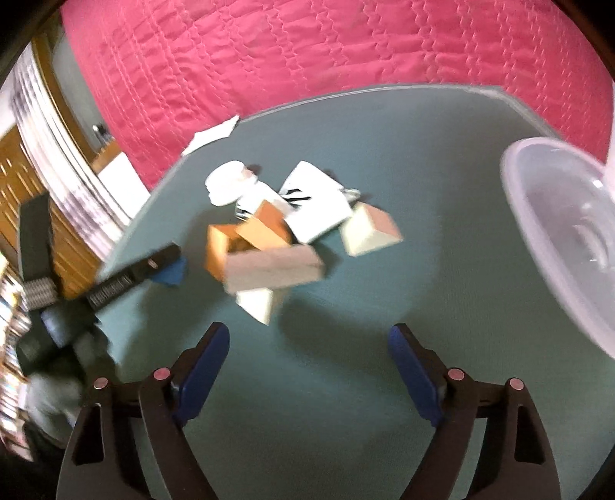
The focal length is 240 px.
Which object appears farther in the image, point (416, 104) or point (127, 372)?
point (416, 104)

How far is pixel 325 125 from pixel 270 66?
272 mm

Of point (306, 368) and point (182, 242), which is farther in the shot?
point (182, 242)

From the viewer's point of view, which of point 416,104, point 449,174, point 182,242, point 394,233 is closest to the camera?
point 394,233

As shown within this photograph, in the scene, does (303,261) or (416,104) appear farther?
(416,104)

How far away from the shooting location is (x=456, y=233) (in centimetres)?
14.4

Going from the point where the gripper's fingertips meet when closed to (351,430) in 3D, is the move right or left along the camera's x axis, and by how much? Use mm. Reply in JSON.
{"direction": "right", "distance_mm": 21}

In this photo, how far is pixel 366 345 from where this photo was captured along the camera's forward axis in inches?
4.83

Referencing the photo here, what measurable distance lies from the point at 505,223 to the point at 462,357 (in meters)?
0.109

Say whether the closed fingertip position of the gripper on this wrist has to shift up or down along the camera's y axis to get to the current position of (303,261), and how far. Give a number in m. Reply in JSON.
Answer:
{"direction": "up", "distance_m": 0.036}

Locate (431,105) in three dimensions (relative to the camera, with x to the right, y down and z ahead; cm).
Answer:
(19.1, -24.0, 27.4)

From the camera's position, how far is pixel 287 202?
8.14 inches

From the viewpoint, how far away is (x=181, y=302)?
7.40 inches

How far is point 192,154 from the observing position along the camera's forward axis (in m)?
0.464

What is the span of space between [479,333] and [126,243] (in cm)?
45.7

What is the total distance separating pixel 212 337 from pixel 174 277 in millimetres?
135

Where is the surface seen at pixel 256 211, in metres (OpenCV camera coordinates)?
(-0.036, -0.034, 0.162)

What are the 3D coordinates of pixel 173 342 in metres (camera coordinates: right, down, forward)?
(-0.111, 0.067, 0.165)

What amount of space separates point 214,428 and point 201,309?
95mm

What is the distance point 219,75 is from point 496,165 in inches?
23.41

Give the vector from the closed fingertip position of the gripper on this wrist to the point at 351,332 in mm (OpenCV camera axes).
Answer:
(24, 4, 1)

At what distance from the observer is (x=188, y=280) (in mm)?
202

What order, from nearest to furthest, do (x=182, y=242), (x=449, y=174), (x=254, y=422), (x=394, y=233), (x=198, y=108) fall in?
(x=254, y=422)
(x=394, y=233)
(x=449, y=174)
(x=182, y=242)
(x=198, y=108)

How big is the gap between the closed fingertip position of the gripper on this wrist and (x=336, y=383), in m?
0.035

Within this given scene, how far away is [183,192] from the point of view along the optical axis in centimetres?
33.4

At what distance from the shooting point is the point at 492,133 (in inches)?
7.81

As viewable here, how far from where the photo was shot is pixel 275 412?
11.4 centimetres
